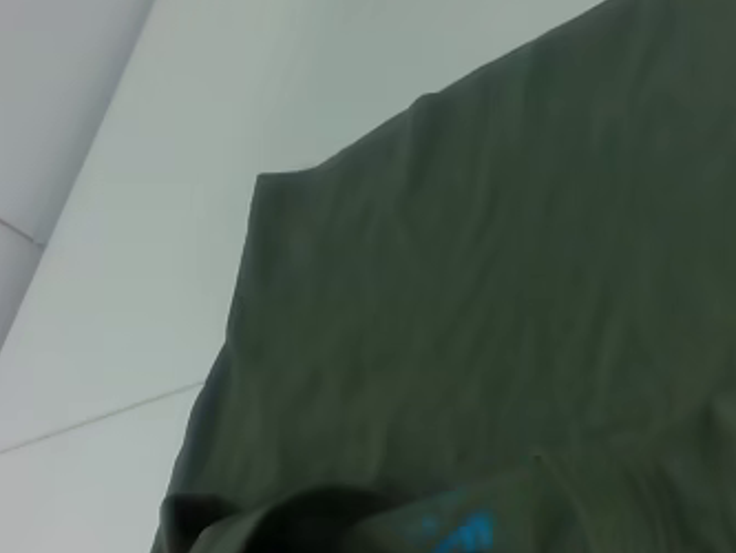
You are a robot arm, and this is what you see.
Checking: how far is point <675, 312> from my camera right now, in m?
Approximately 0.439 meters.

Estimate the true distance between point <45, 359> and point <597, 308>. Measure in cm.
Approximately 51.7 centimeters.

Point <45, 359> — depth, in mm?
Approximately 894 millimeters.

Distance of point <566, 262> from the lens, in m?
Approximately 0.500 meters.

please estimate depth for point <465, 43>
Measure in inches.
Approximately 26.2 inches.

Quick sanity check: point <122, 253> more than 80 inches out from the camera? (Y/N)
N.

